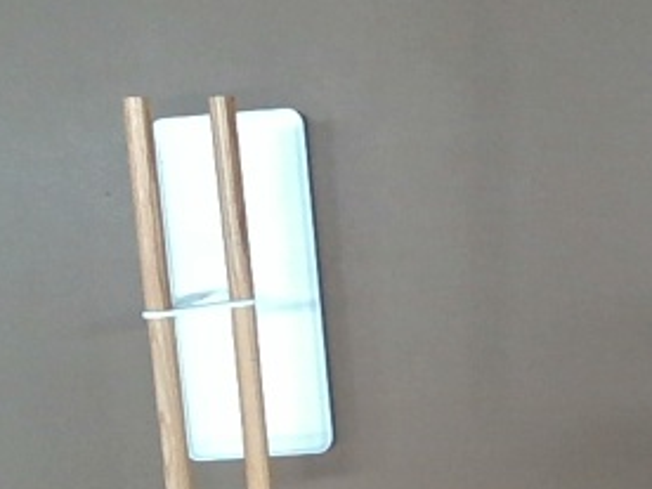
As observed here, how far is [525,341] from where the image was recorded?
633 mm

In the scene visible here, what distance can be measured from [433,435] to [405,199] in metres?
0.169

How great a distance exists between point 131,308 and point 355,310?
0.525ft

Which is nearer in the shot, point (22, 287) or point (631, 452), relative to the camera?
point (631, 452)

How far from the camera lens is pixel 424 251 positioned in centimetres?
64.3

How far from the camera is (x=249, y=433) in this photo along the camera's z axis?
0.576 meters

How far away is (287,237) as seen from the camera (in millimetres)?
639

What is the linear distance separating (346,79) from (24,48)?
0.736 ft

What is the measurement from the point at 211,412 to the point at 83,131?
0.216 m

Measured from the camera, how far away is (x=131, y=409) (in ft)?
2.218

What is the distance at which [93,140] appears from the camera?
0.677m

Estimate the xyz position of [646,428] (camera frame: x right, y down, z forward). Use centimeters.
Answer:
(22.7, 13.1, 62.1)

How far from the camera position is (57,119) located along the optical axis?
0.680 meters

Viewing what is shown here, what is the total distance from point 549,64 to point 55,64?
0.342 metres

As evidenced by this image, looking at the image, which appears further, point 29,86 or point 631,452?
point 29,86

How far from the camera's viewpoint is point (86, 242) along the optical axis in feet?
2.227

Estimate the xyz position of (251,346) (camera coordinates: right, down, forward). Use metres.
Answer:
(-0.045, 0.065, 0.584)

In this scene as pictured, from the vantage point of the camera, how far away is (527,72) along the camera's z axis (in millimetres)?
631

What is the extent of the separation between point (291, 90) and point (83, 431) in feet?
0.938

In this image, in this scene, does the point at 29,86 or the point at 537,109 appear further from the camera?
the point at 29,86

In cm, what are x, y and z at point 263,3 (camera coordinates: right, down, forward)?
(-4.0, -16.4, 65.8)
